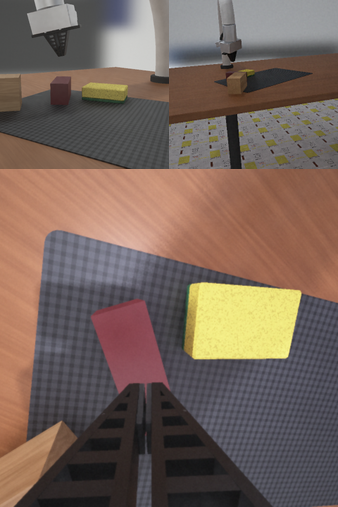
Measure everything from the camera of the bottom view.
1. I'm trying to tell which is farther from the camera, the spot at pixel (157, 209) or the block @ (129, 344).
spot at pixel (157, 209)
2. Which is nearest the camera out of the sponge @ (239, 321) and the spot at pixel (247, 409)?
sponge @ (239, 321)
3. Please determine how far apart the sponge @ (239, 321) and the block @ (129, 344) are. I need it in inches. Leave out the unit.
3.7
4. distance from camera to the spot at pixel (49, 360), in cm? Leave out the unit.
16.3
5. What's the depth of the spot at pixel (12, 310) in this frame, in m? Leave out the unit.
0.149
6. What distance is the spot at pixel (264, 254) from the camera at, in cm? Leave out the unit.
19.7
